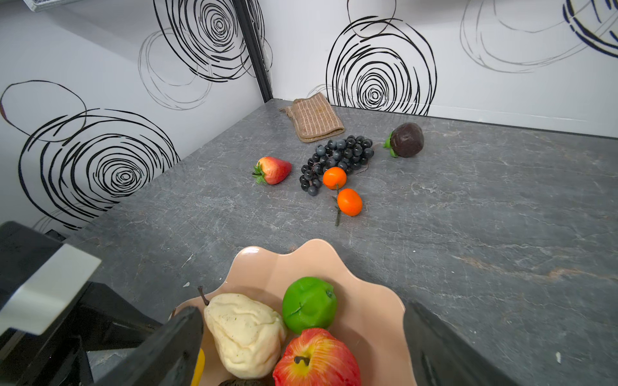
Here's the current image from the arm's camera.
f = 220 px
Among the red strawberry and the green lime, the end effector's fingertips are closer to the green lime.
